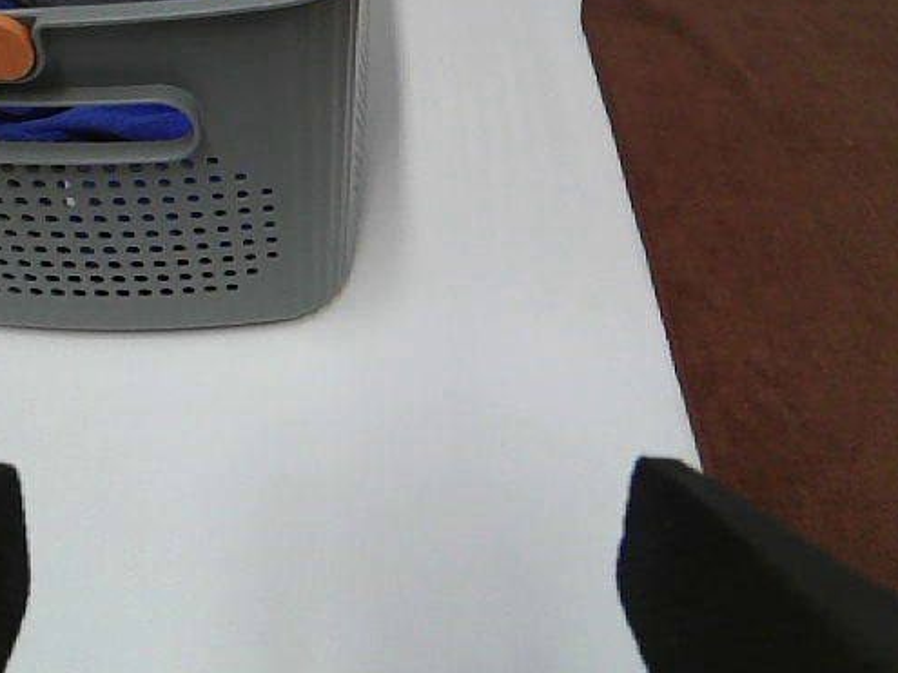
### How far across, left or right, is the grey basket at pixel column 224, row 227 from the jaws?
Something like 3.9 cm left.

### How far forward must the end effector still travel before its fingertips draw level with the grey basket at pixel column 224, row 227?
27.1 cm along the approach axis.

